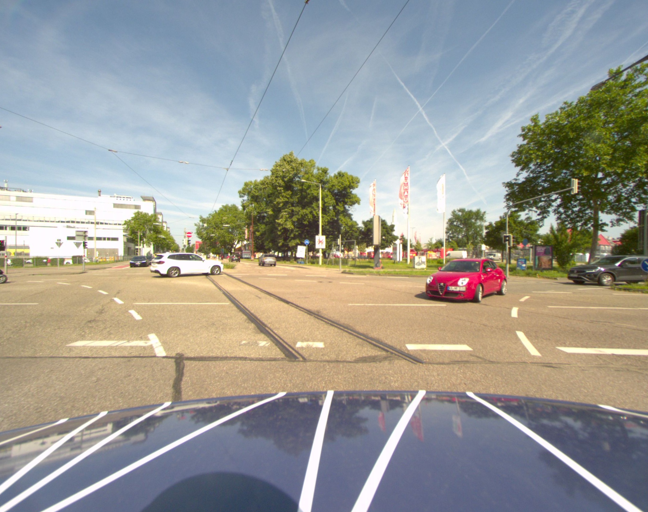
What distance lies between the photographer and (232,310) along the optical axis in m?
8.22

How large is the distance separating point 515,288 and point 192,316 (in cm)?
1409

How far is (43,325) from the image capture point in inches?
262

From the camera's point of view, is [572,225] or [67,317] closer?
[67,317]

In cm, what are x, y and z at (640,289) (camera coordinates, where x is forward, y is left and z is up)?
(1081, -1300, -137)

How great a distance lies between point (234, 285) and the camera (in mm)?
14494

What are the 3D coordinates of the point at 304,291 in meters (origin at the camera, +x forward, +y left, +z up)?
(12.06, 0.89, -1.57)

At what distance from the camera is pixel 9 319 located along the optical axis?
7276 millimetres

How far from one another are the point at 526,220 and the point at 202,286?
3665 cm

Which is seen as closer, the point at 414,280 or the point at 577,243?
the point at 414,280

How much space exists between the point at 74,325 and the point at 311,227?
5182 centimetres

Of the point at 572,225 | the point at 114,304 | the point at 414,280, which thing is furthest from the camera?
the point at 572,225

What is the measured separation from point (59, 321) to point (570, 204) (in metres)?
30.4

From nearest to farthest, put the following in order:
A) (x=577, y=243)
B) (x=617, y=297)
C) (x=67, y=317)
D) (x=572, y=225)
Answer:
1. (x=67, y=317)
2. (x=617, y=297)
3. (x=572, y=225)
4. (x=577, y=243)

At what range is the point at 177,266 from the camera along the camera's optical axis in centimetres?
1810

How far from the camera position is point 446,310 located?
25.7ft

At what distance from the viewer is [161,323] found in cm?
670

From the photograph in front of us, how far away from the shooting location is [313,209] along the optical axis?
51.1 m

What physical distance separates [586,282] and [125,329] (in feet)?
67.6

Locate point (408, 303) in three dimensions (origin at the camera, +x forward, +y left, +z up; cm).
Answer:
(907, -283, -159)

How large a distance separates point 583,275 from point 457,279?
34.5ft

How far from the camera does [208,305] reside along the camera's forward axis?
906cm

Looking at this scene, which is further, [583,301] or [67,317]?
[583,301]
